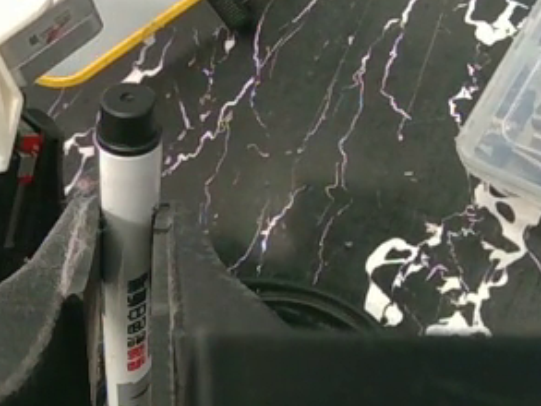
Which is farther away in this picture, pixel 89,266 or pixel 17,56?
Comparing how far pixel 89,266 and pixel 17,56 are from the camera, the farther is pixel 17,56.
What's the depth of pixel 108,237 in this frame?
Measured from the camera, pixel 108,237 is 12.7cm away.
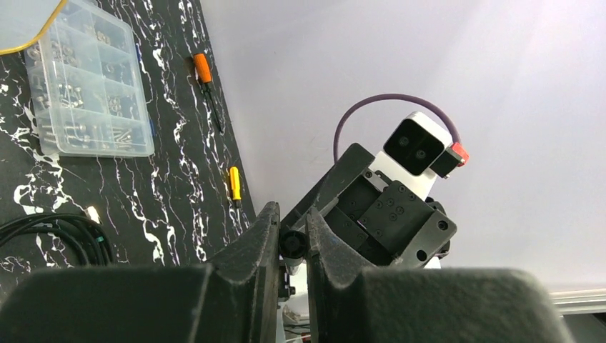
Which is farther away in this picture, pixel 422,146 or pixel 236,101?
Comparing how far pixel 422,146 and pixel 236,101 are from the camera, the farther is pixel 236,101.
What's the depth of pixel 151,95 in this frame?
Measured from the camera, pixel 151,95 is 54.0cm away.
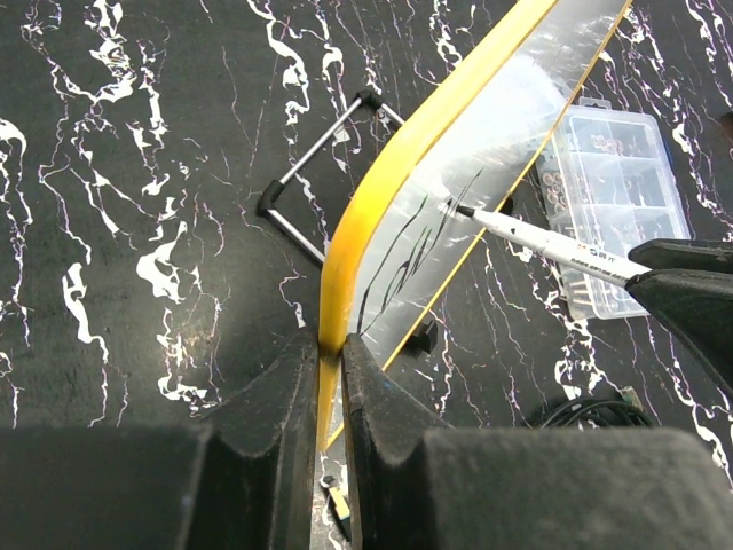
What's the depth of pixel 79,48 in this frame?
Measured from the camera, pixel 79,48 is 34.3cm away.
